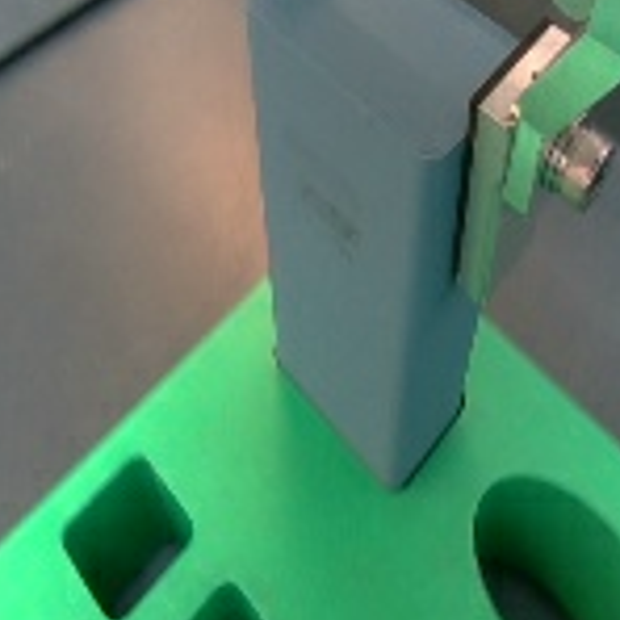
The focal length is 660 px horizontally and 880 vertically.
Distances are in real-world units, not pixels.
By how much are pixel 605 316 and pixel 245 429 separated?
162 millimetres

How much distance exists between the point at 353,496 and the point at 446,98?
3.74 inches

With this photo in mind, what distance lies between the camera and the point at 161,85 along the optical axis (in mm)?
335

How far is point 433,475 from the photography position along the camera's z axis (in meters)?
0.182

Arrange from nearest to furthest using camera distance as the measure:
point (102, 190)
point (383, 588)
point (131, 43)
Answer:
1. point (383, 588)
2. point (102, 190)
3. point (131, 43)

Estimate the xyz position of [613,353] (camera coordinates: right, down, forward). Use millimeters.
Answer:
(123, 13, 256)

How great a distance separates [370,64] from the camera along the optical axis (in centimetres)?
11.8

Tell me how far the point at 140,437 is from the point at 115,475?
0.010 metres

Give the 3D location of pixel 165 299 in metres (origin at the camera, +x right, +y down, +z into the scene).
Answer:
(-0.059, -0.003, 0.274)

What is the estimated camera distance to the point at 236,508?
0.590 feet

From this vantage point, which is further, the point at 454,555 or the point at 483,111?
the point at 454,555

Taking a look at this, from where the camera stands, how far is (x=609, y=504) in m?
0.177

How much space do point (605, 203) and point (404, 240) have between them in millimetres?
210

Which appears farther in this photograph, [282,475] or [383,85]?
[282,475]

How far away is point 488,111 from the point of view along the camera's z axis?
10.8 centimetres

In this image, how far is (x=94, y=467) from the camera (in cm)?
18.7

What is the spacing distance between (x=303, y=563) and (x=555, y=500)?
0.243 feet

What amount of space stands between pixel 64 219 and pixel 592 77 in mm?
249

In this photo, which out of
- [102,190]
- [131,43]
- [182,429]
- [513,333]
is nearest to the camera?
[182,429]

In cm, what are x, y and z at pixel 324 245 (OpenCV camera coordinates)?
(0.3, -1.1, 14.6)

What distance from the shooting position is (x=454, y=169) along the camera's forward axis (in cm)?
11.3

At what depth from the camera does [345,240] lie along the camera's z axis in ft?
0.455

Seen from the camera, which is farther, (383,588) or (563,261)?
(563,261)
